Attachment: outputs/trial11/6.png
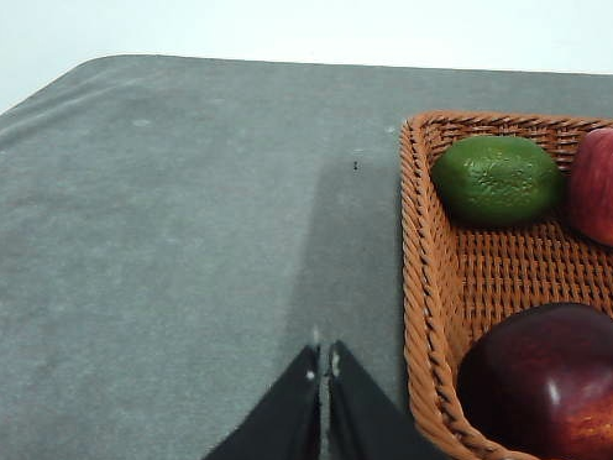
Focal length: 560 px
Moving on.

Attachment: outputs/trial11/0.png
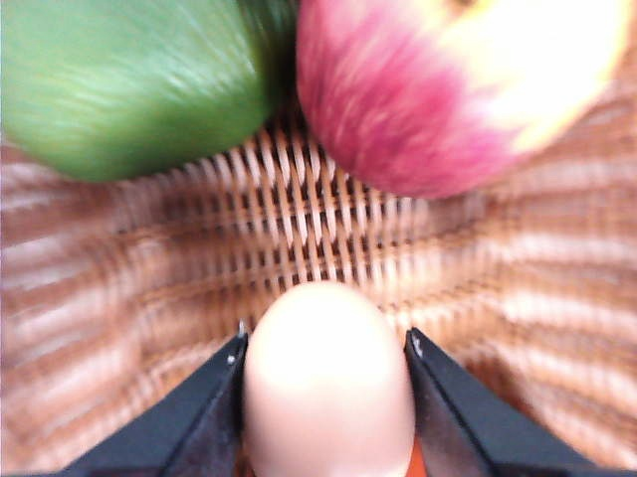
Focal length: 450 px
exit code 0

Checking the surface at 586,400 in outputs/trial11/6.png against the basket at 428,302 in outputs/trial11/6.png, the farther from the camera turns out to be the basket at 428,302 in outputs/trial11/6.png.
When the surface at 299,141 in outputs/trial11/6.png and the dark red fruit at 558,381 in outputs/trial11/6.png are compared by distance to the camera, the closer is the dark red fruit at 558,381 in outputs/trial11/6.png.
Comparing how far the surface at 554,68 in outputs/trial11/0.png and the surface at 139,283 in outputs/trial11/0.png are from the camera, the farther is the surface at 139,283 in outputs/trial11/0.png.
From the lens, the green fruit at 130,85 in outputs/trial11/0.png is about 103 millimetres away.
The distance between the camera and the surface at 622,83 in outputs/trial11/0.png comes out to 112 millimetres.
